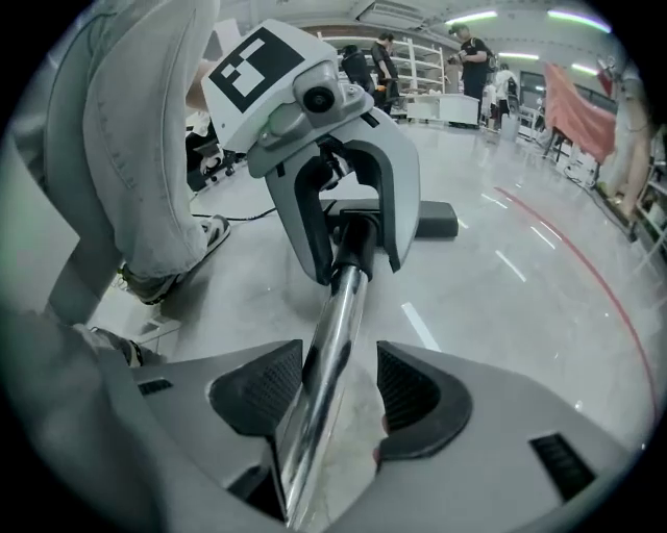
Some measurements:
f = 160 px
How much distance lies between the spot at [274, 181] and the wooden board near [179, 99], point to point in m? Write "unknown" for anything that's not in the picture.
unknown
chrome wand visible?
yes
